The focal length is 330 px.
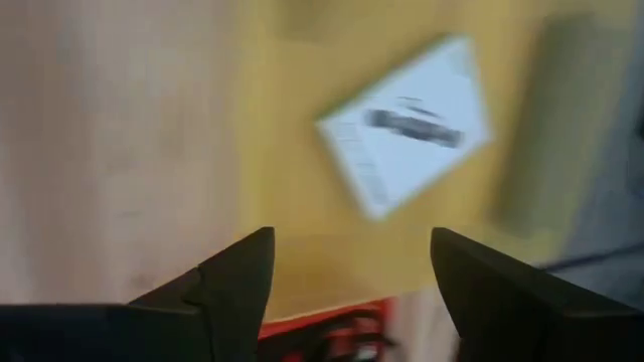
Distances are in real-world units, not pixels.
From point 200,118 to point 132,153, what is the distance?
4.1 cm

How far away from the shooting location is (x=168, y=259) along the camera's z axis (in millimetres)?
201

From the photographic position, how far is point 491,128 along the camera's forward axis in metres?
0.278

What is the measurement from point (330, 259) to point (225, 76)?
0.136 m

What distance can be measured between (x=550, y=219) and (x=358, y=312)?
6.97 inches

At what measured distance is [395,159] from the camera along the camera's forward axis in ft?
0.730

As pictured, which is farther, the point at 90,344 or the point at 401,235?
the point at 401,235

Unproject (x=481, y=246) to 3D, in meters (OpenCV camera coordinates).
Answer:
(0.043, 0.018, 0.089)

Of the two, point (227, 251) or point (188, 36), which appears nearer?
point (227, 251)

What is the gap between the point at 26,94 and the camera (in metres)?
0.150

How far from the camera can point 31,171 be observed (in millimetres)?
159

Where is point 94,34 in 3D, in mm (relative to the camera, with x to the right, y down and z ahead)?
(-109, -70, 153)

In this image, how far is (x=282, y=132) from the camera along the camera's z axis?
8.10 inches

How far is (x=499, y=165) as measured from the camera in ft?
0.962

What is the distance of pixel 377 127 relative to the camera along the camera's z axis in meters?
0.209

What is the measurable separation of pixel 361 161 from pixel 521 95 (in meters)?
0.171

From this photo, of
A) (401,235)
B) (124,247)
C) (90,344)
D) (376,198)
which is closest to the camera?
(90,344)

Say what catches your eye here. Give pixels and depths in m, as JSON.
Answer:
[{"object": "white card", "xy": [409, 123], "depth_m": 0.219}]
